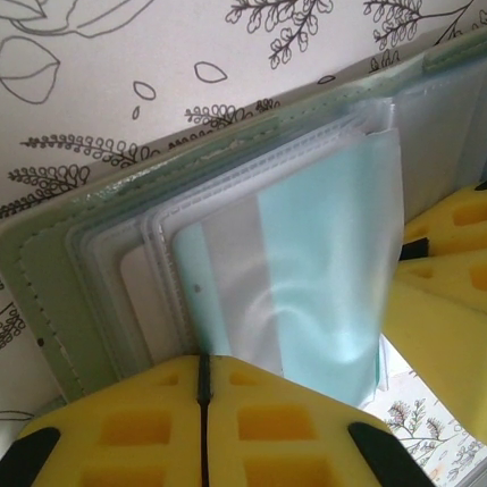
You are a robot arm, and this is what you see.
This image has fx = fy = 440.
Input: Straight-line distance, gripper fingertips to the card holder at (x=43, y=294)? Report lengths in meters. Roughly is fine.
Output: 0.04 m
